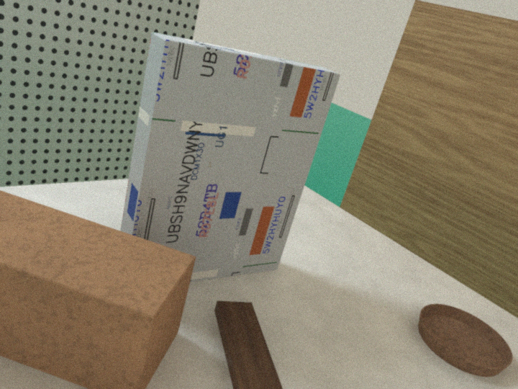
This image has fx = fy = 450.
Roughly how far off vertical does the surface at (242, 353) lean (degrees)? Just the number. 90
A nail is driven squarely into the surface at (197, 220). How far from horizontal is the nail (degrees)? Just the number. 0
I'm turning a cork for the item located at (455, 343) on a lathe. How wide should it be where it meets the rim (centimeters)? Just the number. 7.9
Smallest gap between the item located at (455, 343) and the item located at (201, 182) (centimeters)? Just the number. 13.6
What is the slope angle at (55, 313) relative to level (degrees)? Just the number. 90
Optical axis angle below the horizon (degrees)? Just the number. 22
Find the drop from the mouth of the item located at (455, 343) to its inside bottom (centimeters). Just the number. 1.0
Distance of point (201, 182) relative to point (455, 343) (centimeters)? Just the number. 26.6
